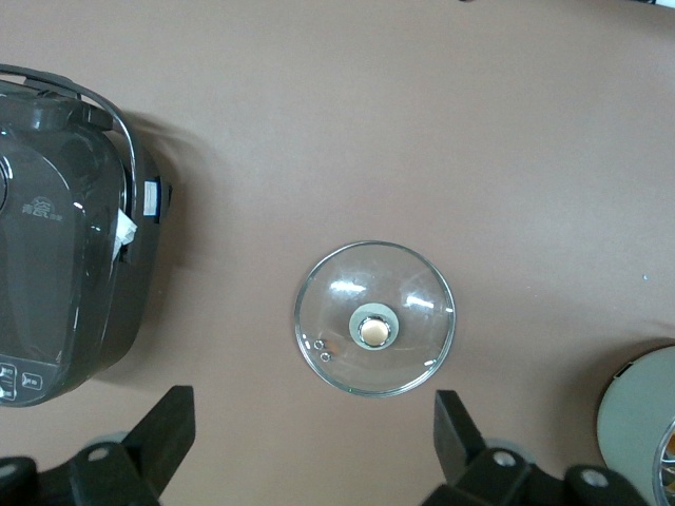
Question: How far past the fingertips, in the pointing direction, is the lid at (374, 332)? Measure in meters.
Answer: 0.393m

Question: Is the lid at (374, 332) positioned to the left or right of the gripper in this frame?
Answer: right

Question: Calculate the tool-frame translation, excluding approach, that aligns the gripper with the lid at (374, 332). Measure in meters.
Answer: 0.056m right and 0.076m down

